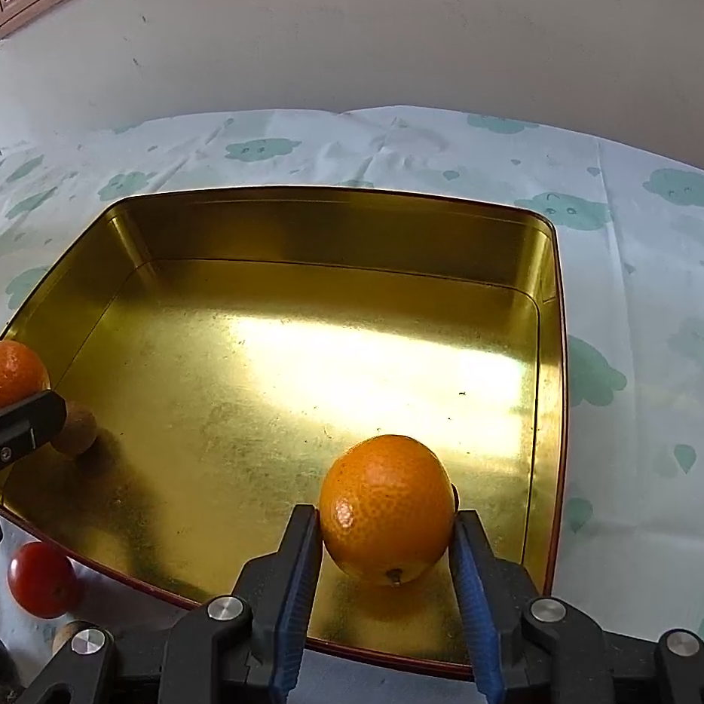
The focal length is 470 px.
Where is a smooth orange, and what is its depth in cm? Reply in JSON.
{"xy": [387, 507], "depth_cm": 10.4}
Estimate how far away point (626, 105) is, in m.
0.373
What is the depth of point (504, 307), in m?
0.215
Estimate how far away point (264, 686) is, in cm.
6.4
